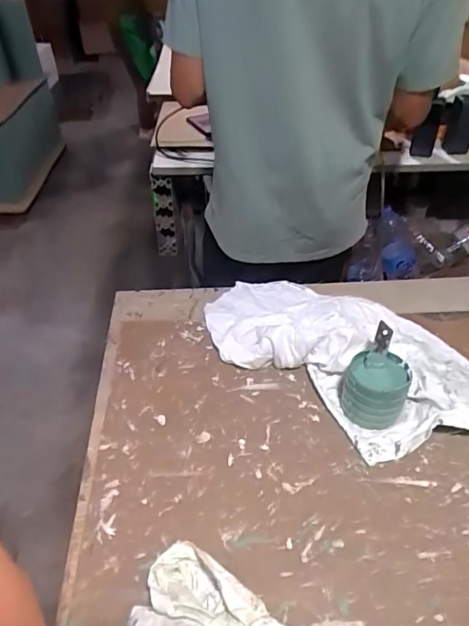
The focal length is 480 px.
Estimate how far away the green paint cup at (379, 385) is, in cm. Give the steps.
Edge pixels: (375, 351), (375, 430)
Physical size ≈ 8.6 cm
Size in the image = 430 − 351 = 79 px
Distance = focal length × physical size ÷ size in the image = 480 × 8.6 ÷ 79 = 52.3 cm
